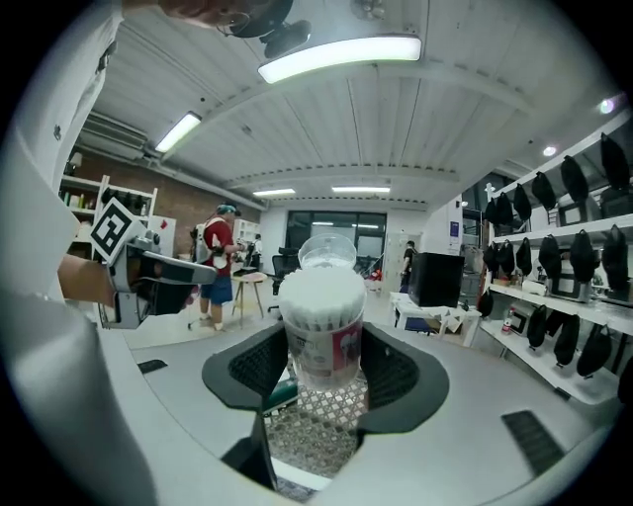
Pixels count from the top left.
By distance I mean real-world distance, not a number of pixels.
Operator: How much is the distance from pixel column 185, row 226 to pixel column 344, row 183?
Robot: approximately 412cm
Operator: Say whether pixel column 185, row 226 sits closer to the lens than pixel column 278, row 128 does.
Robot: no
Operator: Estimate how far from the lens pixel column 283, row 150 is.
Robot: approximately 236cm
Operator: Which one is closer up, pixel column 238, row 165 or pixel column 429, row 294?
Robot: pixel column 429, row 294
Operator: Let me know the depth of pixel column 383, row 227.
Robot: approximately 443cm
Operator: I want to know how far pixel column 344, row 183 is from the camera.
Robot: approximately 347cm
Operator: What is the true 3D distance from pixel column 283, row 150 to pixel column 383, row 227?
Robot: approximately 350cm
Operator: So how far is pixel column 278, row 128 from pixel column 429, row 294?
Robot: approximately 277cm
